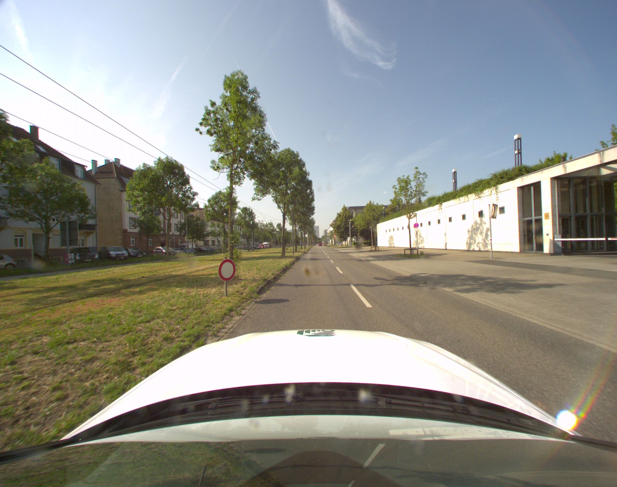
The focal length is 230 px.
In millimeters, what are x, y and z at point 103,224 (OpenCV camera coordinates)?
(-38181, -3224, 42053)

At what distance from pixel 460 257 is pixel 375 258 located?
628 cm

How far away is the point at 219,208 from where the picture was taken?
32.9 meters

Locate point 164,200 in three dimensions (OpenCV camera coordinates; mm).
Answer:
(-15325, -4239, 23870)

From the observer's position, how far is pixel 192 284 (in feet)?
25.5

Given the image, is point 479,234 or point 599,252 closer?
point 599,252

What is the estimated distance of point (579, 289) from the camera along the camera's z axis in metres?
6.30

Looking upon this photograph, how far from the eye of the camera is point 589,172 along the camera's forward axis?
48.4 feet

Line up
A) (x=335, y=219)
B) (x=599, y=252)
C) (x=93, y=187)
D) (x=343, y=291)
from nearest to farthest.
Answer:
(x=343, y=291), (x=599, y=252), (x=93, y=187), (x=335, y=219)

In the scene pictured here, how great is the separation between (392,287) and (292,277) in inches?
173

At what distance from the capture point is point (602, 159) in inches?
478

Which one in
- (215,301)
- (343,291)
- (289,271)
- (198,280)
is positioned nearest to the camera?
(215,301)

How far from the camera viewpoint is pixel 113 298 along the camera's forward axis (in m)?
5.98

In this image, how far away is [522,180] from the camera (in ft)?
55.2

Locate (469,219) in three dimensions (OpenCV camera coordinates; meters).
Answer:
(15.50, -2.21, 22.83)

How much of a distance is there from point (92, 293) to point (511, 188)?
25091mm

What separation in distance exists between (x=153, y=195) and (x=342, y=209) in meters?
50.4

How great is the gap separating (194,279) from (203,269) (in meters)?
4.69

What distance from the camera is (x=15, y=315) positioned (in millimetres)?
4723

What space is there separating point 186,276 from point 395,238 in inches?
1587

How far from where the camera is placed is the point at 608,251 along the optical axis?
14.8 metres

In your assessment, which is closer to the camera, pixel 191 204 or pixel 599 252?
pixel 599 252

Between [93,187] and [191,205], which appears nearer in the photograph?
[191,205]
